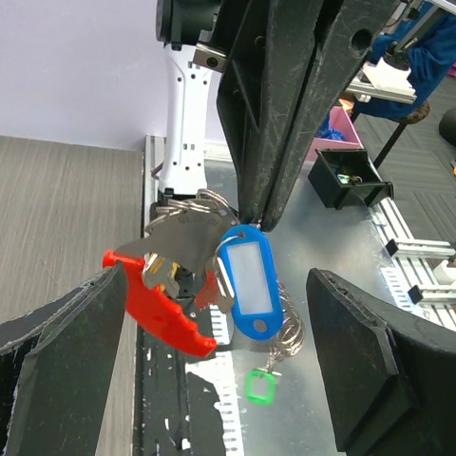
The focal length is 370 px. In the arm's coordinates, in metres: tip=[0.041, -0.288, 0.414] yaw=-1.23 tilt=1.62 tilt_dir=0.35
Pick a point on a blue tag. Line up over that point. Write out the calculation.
Blue tag: pixel (248, 285)
Going straight down, the gripper lands at: (214, 288)
Error right in the picture ≈ 0.014 m
Error up in the picture ≈ -0.001 m
Picture right, in the arm's axes = (cos(yaw), sin(yaw)) = (cos(-1.23), sin(-1.23)) = (0.334, -0.942)
Picture up, in the arm's axes = (-sin(yaw), cos(yaw)) = (0.942, 0.334)
Move = error right · picture right + error up · picture up = 0.014 · (0.334, -0.942) + (-0.001) · (0.942, 0.334) = (0.004, -0.014) m
New position = tip + move = (0.041, -0.288) + (0.004, -0.014) = (0.045, -0.302) m
Distance to move = √(0.004² + (-0.014)²) = 0.015 m
Lined up before moving (within 0.02 m)? 0.015 < 0.02, so yes
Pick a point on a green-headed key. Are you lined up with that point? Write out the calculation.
Green-headed key: pixel (259, 387)
Going straight down, the gripper lands at: (214, 288)
Error right in the picture ≈ 0.145 m
Error up in the picture ≈ 0.104 m, after correcting for the viewing angle (in raw pixels, the point is below the landing spot)
Picture right, in the arm's axes = (cos(yaw), sin(yaw)) = (cos(-1.23), sin(-1.23)) = (0.334, -0.942)
Picture up, in the arm's axes = (-sin(yaw), cos(yaw)) = (0.942, 0.334)
Move = error right · picture right + error up · picture up = 0.145 · (0.334, -0.942) + 0.104 · (0.942, 0.334) = (0.146, -0.102) m
New position = tip + move = (0.041, -0.288) + (0.146, -0.102) = (0.187, -0.390) m
Distance to move = √(0.146² + (-0.102)²) = 0.178 m
Lined up (within 0.02 m)? 0.178 ≥ 0.02, so no
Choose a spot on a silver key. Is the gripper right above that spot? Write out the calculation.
Silver key: pixel (180, 249)
Going straight down, the gripper lands at: (214, 288)
Error right in the picture ≈ -0.014 m
Error up in the picture ≈ 0.021 m
Picture right, in the arm's axes = (cos(yaw), sin(yaw)) = (cos(-1.23), sin(-1.23)) = (0.334, -0.942)
Picture up, in the arm's axes = (-sin(yaw), cos(yaw)) = (0.942, 0.334)
Move = error right · picture right + error up · picture up = -0.014 · (0.334, -0.942) + 0.021 · (0.942, 0.334) = (0.015, 0.020) m
New position = tip + move = (0.041, -0.288) + (0.015, 0.020) = (0.056, -0.268) m
Distance to move = √(0.015² + 0.020²) = 0.025 m
Lined up (within 0.02 m)? 0.025 ≥ 0.02, so no
